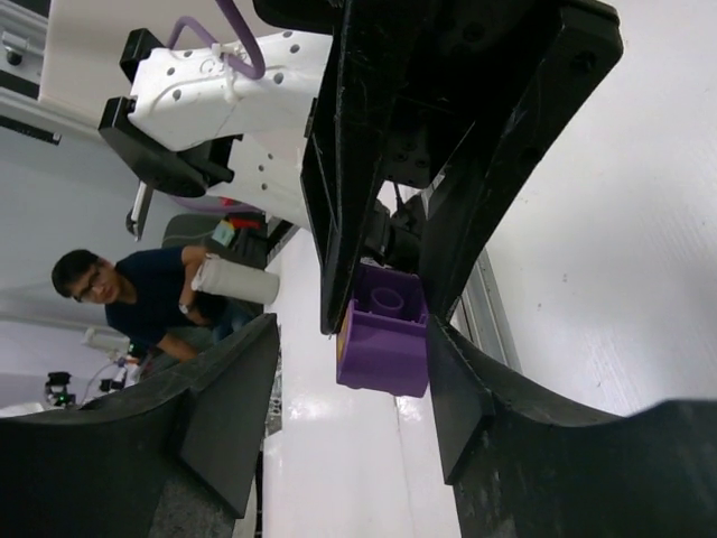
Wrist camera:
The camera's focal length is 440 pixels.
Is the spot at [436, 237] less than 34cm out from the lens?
Yes.

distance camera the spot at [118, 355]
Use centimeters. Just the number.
292.0

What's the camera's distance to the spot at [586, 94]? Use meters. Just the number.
0.136

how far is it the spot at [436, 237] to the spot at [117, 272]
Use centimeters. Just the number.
207.4

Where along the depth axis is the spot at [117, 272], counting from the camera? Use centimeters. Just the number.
191.7

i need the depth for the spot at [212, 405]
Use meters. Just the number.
0.088

